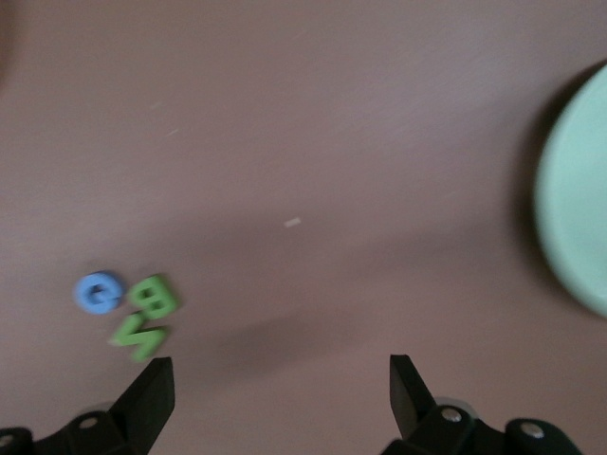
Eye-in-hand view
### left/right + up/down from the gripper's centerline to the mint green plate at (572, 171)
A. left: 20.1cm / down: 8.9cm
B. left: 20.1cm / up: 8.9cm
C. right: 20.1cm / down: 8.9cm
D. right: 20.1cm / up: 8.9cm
D.

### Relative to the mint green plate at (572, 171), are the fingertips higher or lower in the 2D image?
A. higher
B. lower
B.

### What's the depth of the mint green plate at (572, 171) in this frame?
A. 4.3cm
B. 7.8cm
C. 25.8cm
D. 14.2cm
C.

